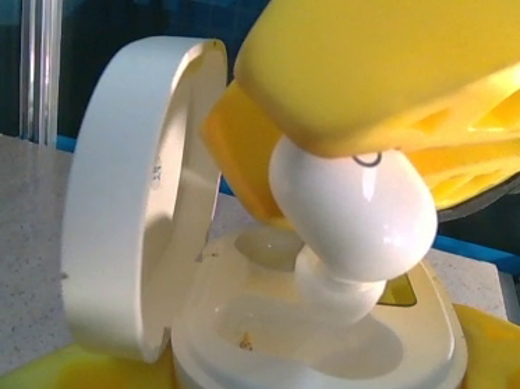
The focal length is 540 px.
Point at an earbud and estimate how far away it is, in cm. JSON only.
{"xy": [353, 218], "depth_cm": 5.6}
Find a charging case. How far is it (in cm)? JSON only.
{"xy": [285, 367], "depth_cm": 5.9}
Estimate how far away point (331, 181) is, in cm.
5.6
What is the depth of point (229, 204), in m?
0.69
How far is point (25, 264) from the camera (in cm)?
49.5
